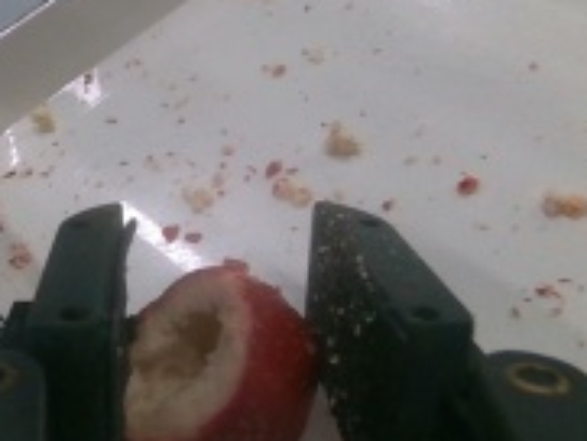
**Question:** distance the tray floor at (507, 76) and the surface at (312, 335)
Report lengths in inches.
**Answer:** 3.1

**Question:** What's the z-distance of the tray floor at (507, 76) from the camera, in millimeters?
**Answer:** 146

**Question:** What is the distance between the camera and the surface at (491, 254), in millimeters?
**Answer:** 124

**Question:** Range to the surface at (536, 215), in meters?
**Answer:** 0.127

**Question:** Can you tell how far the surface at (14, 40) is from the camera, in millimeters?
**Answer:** 145

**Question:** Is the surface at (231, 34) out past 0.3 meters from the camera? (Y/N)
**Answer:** N

